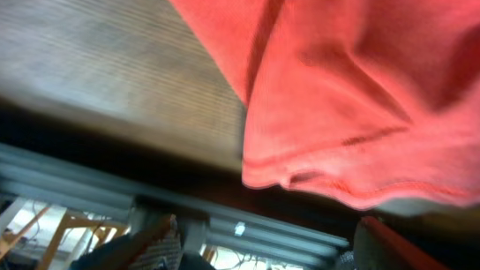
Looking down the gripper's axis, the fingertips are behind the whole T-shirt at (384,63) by 0.029m.
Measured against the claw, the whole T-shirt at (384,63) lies right.
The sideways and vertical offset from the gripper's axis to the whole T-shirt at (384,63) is 0.041m to the right and 0.049m up.
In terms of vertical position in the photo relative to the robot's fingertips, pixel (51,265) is further down.
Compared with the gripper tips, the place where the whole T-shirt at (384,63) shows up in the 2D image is higher.
